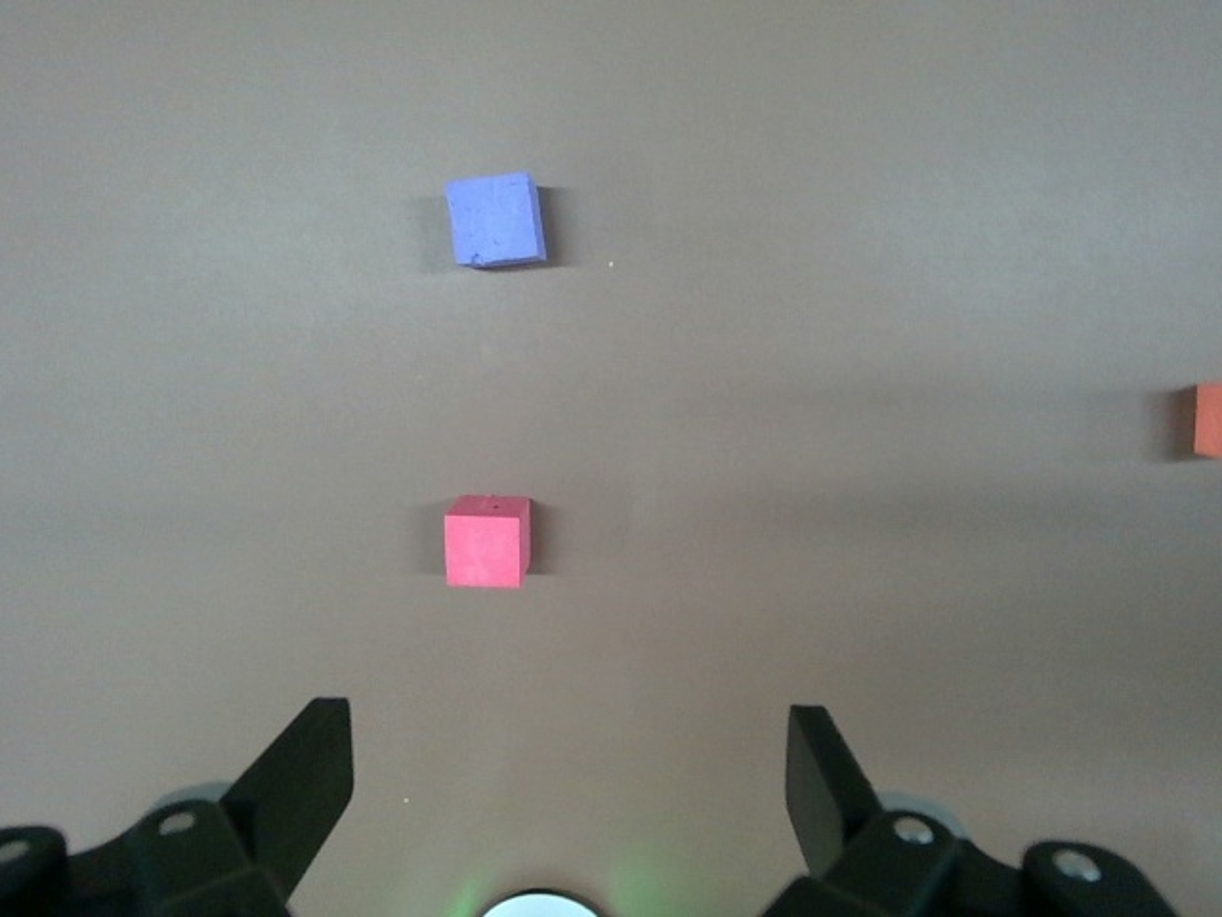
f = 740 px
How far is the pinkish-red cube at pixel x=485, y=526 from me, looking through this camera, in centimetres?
58.0 centimetres.
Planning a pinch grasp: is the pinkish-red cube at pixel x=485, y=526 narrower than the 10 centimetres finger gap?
Yep.
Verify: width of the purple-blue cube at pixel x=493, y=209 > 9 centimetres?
Nope.
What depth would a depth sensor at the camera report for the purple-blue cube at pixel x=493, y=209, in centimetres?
53.2 centimetres.
